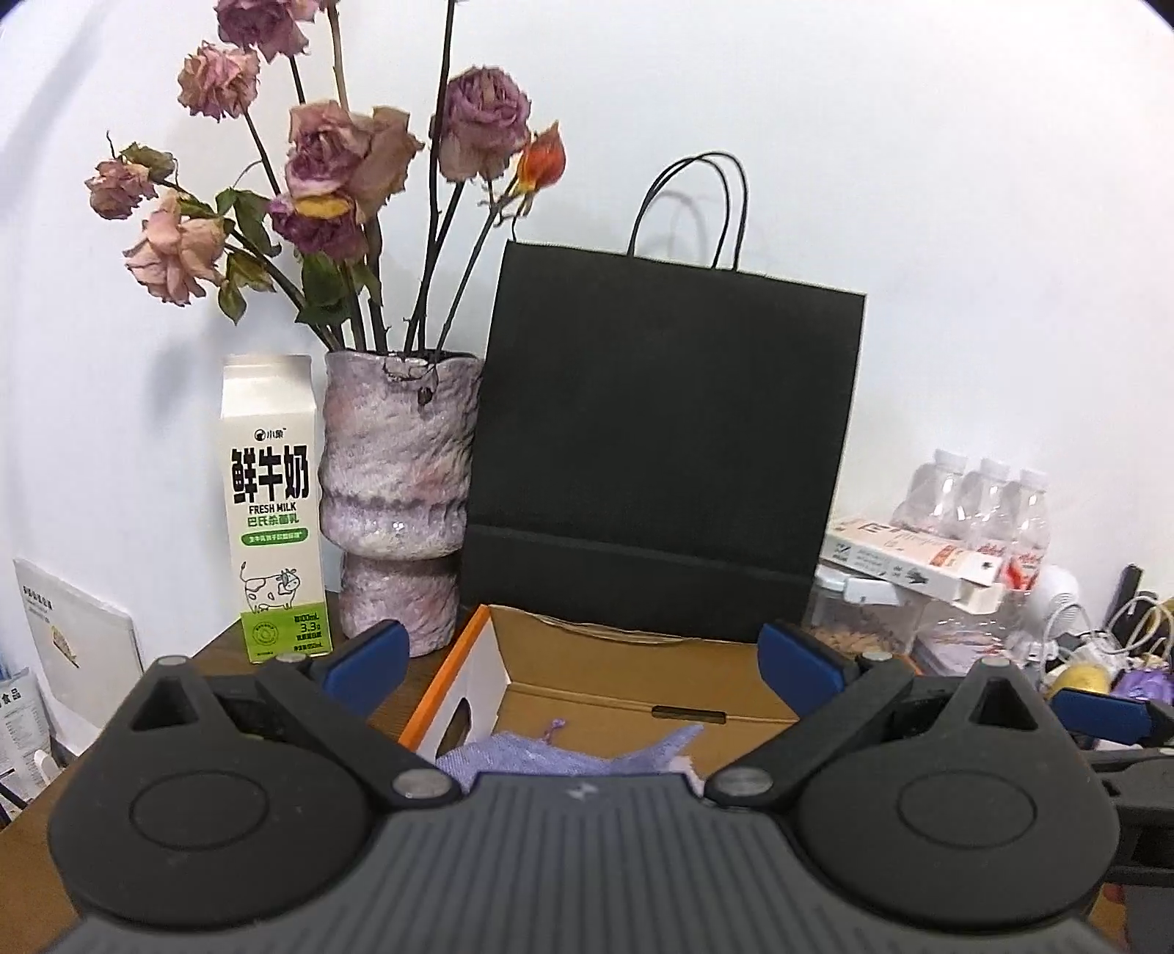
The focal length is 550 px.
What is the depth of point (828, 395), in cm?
33.3
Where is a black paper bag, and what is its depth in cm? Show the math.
Pixel: (658, 445)
Edge pixels: (630, 629), (685, 265)
Span in pixels = √((685 − 630)² + (629 − 265)²) = 368 px
Real span ≈ 25.5 cm
Distance = focal length × real span ÷ span in pixels = 550 × 25.5 ÷ 368 = 38.1 cm
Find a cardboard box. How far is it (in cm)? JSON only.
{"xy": [519, 671], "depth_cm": 39.2}
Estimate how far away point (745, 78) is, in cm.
37.9
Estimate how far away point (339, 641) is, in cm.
42.0
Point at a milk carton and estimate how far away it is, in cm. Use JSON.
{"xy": [266, 412], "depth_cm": 32.8}
